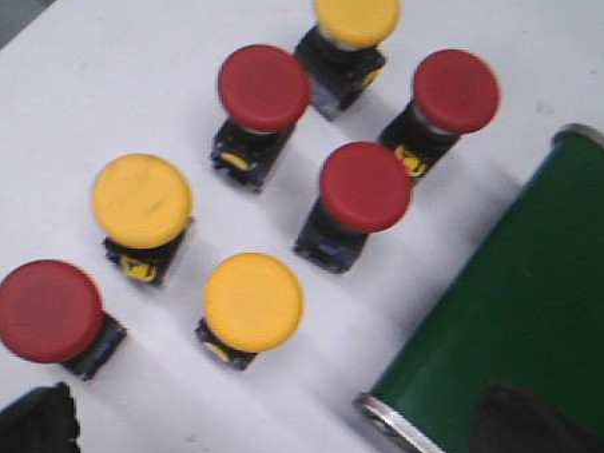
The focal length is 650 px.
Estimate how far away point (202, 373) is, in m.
0.311
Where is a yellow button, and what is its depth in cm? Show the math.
Location: (140, 194)
Edges: (92, 201), (190, 201)
Size in the image = 190 − 92 = 98 px
Physical size ≈ 3.6 cm
Depth = focal length × physical size ÷ size in the image = 650 × 3.6 ÷ 98 = 23.9 cm
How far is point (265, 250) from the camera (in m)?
0.328
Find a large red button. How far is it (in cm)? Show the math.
Location: (364, 182)
Edges: (332, 154), (398, 220)
Size in the image = √((398 − 332)² + (220 − 154)²) = 93 px
Physical size ≈ 3.7 cm
Depth = focal length × physical size ÷ size in the image = 650 × 3.7 ÷ 93 = 25.9 cm
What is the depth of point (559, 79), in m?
0.370
